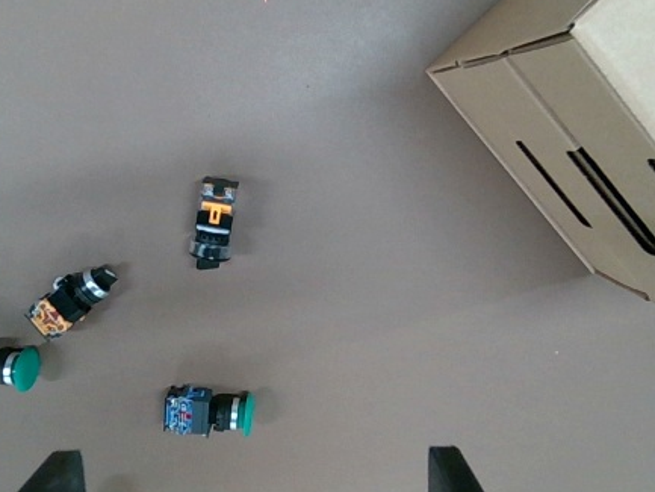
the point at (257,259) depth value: 51.8 centimeters
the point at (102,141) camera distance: 48.4 centimeters
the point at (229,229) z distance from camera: 47.9 centimeters
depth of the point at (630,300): 55.9 centimeters
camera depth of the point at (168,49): 47.3 centimeters
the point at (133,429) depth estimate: 54.3 centimeters
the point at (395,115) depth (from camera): 50.2 centimeters
